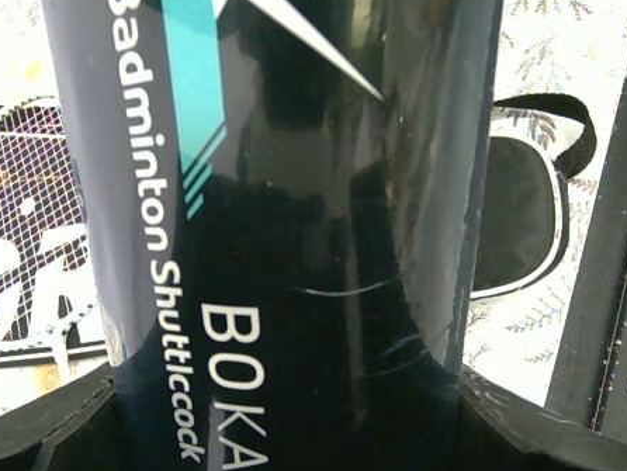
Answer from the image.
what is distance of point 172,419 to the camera 82 mm
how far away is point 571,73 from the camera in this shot 352 mm
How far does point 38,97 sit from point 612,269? 487 mm
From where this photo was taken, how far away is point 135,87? 66 mm
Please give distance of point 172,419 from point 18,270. 419 mm
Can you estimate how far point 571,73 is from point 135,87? 348 mm
